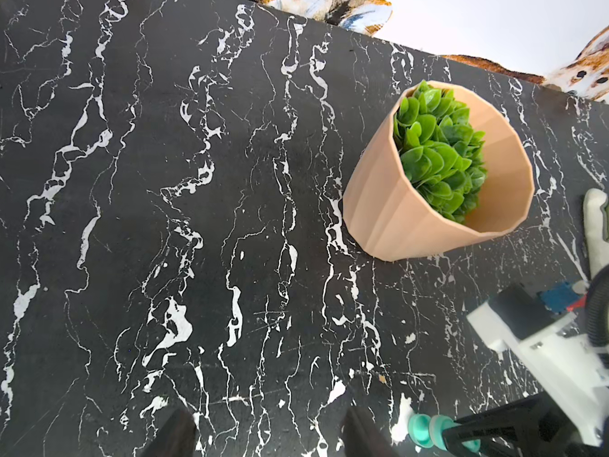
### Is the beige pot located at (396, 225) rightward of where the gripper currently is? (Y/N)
Y

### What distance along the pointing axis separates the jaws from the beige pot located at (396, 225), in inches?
That'd be 7.0 in.

